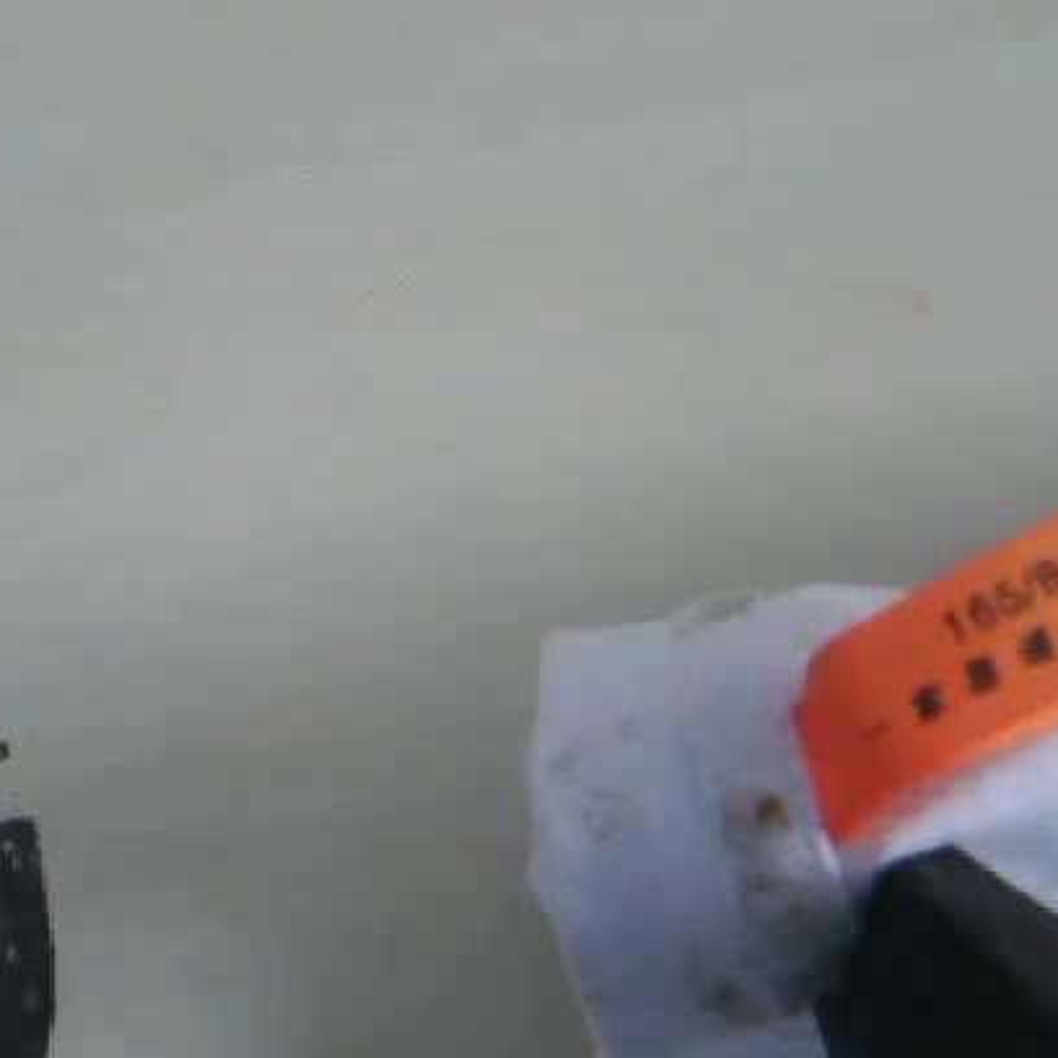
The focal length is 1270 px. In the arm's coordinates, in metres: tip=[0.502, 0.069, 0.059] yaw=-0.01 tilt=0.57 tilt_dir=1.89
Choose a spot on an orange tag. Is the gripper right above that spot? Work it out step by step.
Orange tag: pixel (1038, 652)
Going straight down, the gripper lands at: (527, 859)
Error right in the image ≈ 0.048 m
Error up in the image ≈ 0.020 m
Image right, in the arm's axes = (cos(yaw), sin(yaw)) = (cos(-0.01), sin(-0.01)) = (1.000, -0.010)
Image up, in the arm's axes = (-sin(yaw), cos(yaw)) = (0.010, 1.000)
Move = error right * image right + error up * image up = 0.048 * (1.000, -0.010) + 0.020 * (0.010, 1.000) = (0.048, 0.020) m
New position = tip + move = (0.502, 0.069) + (0.048, 0.020) = (0.550, 0.089) m
Distance to move = sqrt(0.048^2 + 0.020^2) = 0.052 m
Lined up (within 0.02 m)? 0.052 >= 0.02, so no
